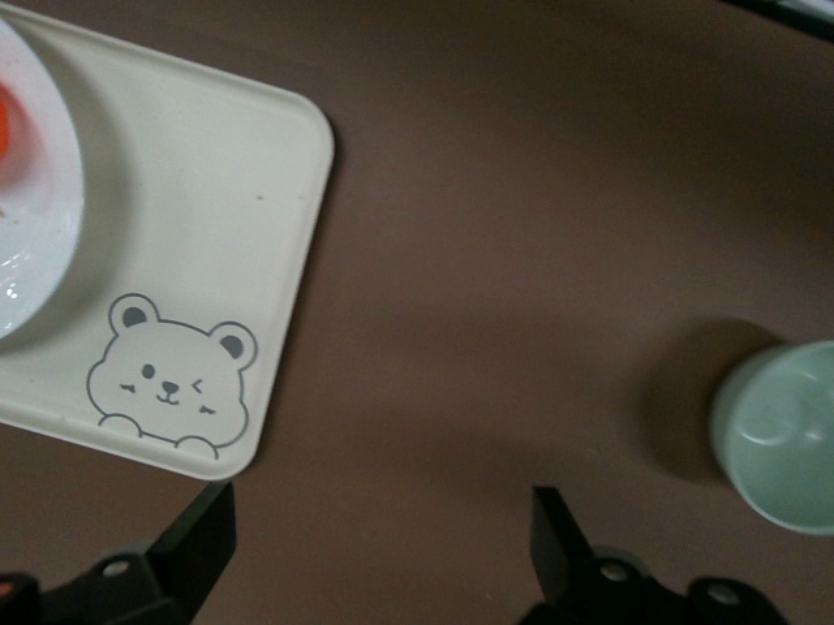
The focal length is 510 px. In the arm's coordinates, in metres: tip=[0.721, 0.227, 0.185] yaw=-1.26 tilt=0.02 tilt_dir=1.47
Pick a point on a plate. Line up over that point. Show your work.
Plate: at (42, 175)
Going straight down, the gripper lands at: (406, 370)
Error right in the image ≈ -0.236 m
Error up in the image ≈ 0.137 m
Image right, in the arm's axes = (cos(yaw), sin(yaw)) = (cos(-1.26), sin(-1.26)) = (0.306, -0.952)
Image up, in the arm's axes = (-sin(yaw), cos(yaw)) = (0.952, 0.306)
Move = error right × image right + error up × image up = -0.236 × (0.306, -0.952) + 0.137 × (0.952, 0.306) = (0.058, 0.267) m
New position = tip + move = (0.721, 0.227) + (0.058, 0.267) = (0.779, 0.494) m
Distance to move = √(0.058² + 0.267²) = 0.273 m
Lined up before moving (within 0.02 m)? 0.273 ≥ 0.02, so no
